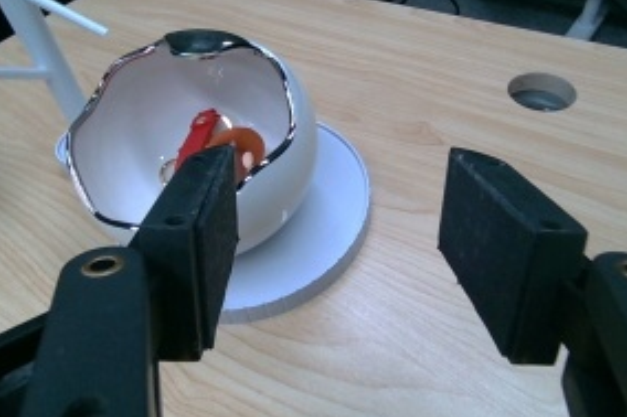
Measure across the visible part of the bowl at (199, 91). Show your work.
Physical size ≈ 13.8 cm
Edge pixels: (69, 129), (316, 148)
Size in the image = √((316 - 69)² + (148 - 129)²) = 248 px
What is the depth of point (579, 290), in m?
0.072
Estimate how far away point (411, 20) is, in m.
0.470
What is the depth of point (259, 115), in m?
0.313
